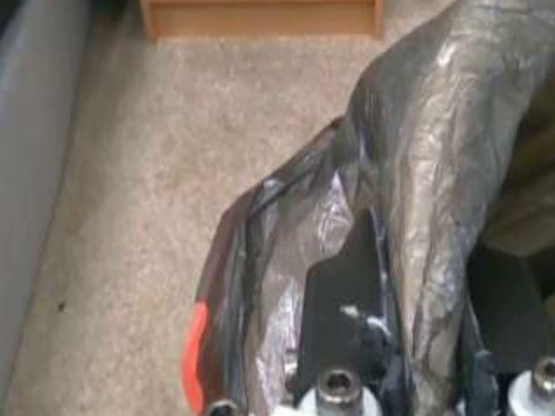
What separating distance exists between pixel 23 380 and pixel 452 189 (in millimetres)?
617

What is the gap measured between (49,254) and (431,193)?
0.69 m

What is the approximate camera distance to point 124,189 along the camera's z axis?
79.8cm

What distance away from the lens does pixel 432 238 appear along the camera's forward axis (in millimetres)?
118

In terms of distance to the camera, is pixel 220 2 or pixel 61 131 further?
pixel 220 2

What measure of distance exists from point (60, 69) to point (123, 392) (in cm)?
37.9

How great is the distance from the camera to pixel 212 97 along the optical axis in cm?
90.6

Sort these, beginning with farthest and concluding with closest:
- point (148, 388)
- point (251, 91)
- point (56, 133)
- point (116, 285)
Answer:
point (251, 91), point (56, 133), point (116, 285), point (148, 388)

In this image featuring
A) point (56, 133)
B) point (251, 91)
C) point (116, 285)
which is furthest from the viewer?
point (251, 91)

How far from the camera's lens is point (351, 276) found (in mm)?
127

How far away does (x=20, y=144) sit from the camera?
68.1 centimetres

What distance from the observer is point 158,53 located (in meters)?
0.98

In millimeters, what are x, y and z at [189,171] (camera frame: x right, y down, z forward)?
(-120, -37, 815)

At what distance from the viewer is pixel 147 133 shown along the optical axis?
864mm

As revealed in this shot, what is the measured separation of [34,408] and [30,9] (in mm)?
354

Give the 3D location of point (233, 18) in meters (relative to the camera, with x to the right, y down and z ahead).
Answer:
(-0.072, -0.237, 0.983)

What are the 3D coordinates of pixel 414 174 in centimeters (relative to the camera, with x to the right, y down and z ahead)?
(3.1, -0.6, 12.7)

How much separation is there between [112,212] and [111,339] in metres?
0.16

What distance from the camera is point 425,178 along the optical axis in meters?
0.12

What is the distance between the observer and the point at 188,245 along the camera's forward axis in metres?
0.73

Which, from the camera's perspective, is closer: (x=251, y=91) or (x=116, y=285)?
(x=116, y=285)

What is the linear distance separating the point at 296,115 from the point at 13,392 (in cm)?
46.8

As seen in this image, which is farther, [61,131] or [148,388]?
[61,131]
